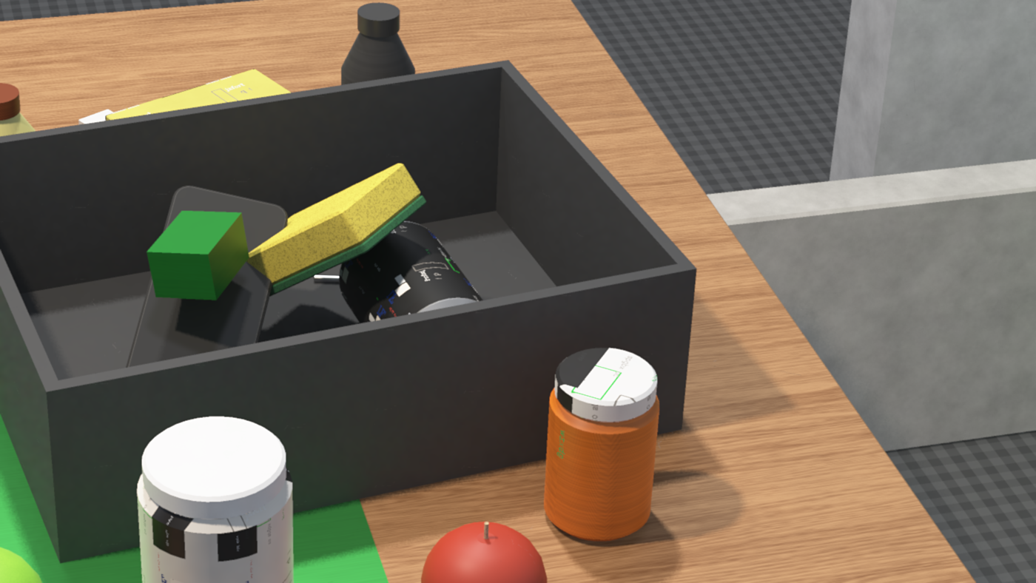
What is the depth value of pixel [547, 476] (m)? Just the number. 1.40
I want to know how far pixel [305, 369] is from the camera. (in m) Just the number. 1.36
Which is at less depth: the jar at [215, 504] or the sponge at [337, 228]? jar
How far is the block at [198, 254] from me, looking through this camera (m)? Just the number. 1.45
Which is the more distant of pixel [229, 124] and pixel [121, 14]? pixel [121, 14]
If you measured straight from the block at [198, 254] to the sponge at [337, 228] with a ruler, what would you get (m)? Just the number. 0.09
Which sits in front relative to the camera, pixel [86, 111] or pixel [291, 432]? pixel [291, 432]
